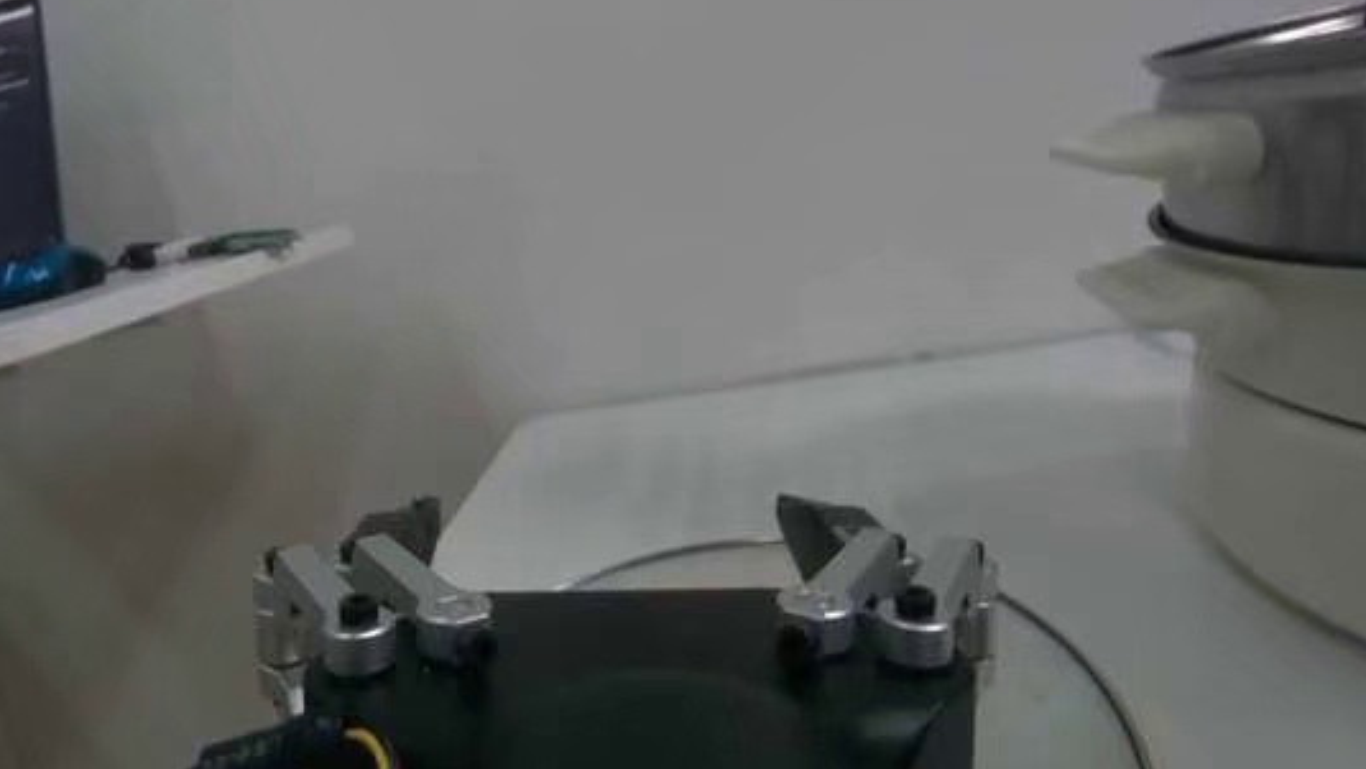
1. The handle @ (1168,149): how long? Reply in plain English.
Probably 7.6 cm.
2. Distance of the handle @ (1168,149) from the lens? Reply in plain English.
Estimated at 30.2 cm.
